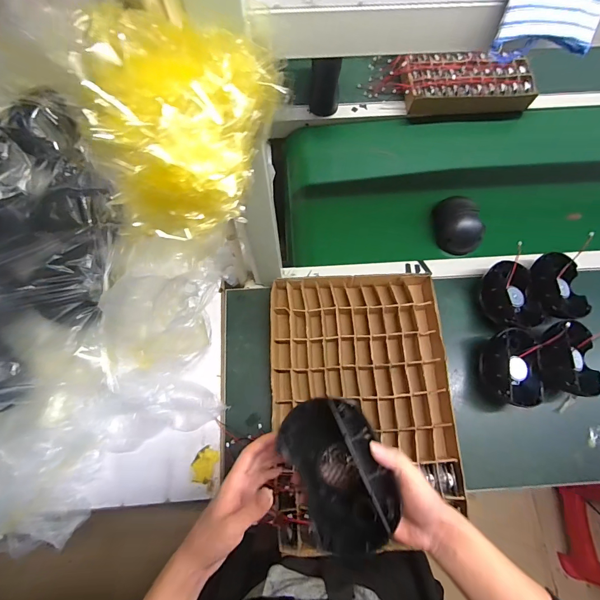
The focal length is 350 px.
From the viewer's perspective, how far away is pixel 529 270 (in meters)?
0.673

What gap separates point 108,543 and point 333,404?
1318 mm

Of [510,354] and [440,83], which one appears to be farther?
[440,83]

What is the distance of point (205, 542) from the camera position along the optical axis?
349mm

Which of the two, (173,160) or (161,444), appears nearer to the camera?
(173,160)

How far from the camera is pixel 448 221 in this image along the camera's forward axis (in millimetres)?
733

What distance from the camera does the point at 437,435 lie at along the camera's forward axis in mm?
589

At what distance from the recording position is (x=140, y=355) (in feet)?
2.004

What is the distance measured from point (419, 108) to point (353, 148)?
0.183 m

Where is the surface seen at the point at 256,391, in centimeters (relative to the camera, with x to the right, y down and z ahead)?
(-8.3, 17.4, 66.2)

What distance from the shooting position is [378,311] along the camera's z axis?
67.6 cm

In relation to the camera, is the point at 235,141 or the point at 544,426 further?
the point at 544,426

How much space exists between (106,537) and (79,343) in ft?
3.392

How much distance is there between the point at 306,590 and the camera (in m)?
0.410

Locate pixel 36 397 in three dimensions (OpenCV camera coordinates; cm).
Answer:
(-43.4, 16.0, 57.3)

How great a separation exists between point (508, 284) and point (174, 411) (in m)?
0.661

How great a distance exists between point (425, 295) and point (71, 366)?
2.154 ft

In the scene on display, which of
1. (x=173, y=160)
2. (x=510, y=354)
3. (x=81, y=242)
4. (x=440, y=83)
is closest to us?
(x=173, y=160)

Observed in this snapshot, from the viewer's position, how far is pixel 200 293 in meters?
0.480

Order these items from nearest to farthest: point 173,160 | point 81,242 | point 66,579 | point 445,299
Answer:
point 173,160 < point 81,242 < point 445,299 < point 66,579

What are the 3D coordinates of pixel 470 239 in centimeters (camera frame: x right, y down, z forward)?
(35.8, -12.8, 73.0)

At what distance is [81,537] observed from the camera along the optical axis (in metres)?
1.168

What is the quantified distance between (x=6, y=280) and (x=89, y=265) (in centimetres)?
11.6
